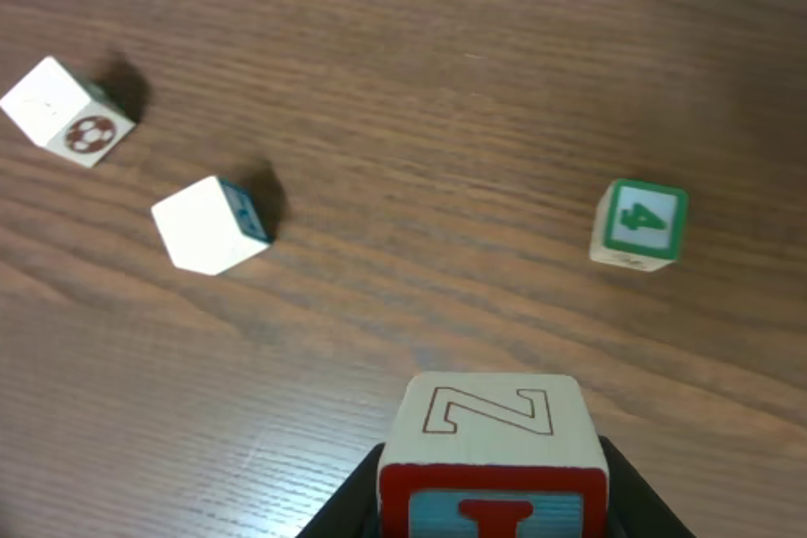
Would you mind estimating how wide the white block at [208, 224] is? about 3.8 cm
